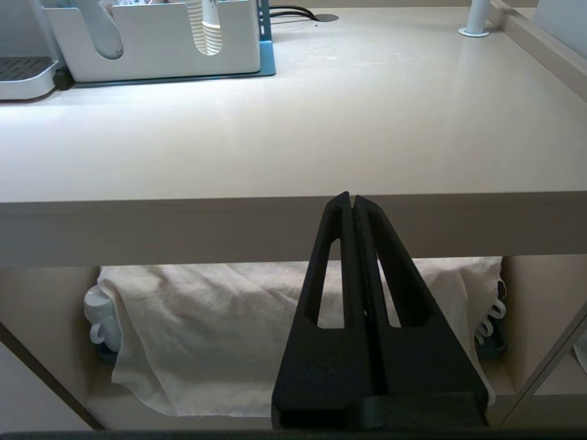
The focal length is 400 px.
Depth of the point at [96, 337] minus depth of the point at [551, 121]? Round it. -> 23 centimetres
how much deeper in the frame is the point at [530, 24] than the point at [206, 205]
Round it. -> 30 centimetres
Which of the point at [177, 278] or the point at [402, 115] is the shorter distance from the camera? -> The point at [402, 115]
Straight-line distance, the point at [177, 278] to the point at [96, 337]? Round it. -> 17 centimetres
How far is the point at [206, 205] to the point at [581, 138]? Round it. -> 43 centimetres
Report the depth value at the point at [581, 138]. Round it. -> 45 centimetres
